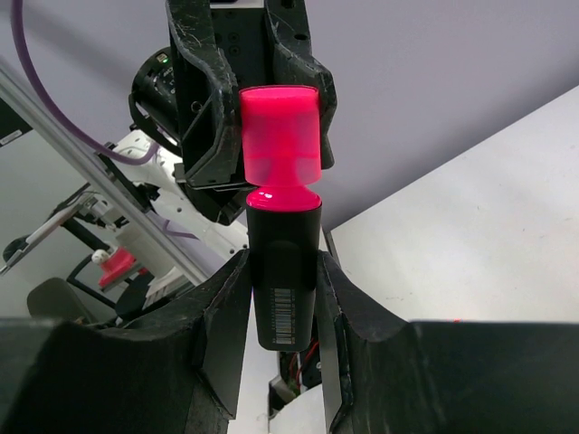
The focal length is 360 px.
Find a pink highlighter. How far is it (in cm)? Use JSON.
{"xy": [280, 115], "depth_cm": 11.2}
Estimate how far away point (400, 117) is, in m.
0.71
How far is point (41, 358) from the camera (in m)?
0.03
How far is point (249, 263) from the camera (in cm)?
13.0
